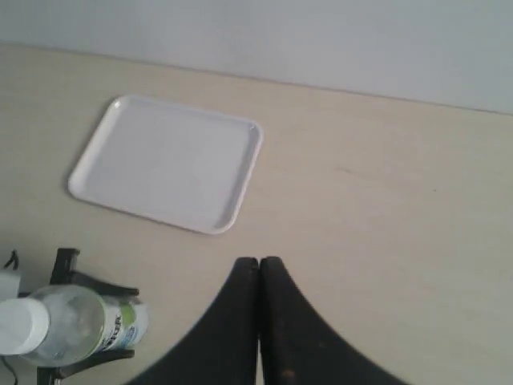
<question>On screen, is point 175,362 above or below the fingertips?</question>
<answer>Below.</answer>
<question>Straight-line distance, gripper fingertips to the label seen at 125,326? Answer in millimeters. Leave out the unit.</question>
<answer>361</answer>
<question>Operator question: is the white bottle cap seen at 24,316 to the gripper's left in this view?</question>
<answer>Yes.</answer>
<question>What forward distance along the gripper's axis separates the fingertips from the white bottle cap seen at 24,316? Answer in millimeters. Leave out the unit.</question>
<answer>139</answer>
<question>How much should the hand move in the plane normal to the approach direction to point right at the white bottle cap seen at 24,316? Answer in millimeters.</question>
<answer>169 left, 124 down</answer>
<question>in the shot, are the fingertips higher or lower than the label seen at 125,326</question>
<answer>Higher.</answer>
